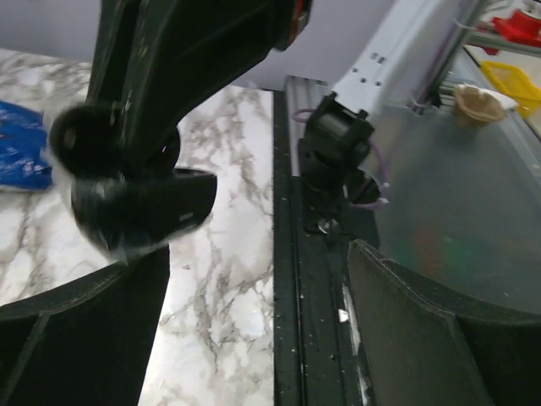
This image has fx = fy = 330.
Straight-line distance, gripper fingertips to the blue chip bag at pixel (25, 171) in cm?
39.1 cm.
